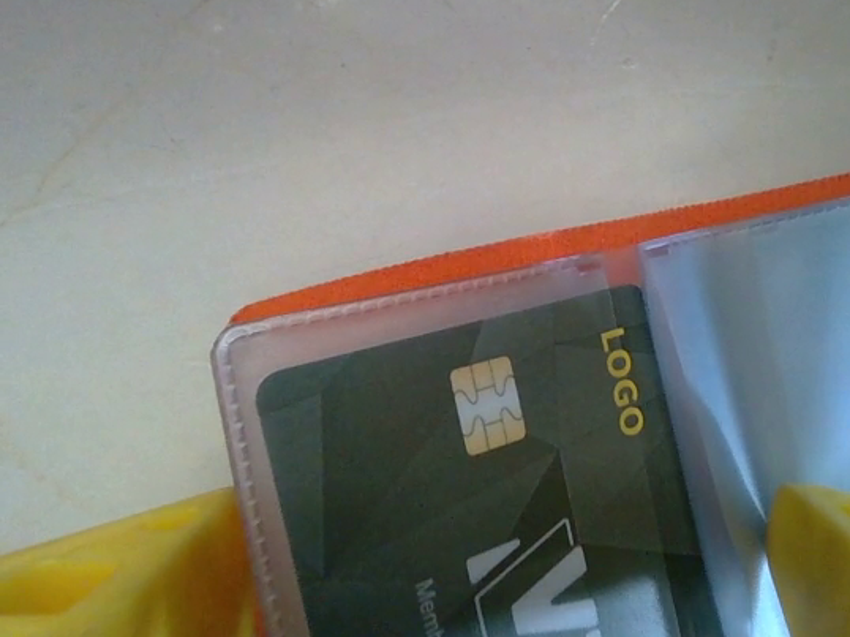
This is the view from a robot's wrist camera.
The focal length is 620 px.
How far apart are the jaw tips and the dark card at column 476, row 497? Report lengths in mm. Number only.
14
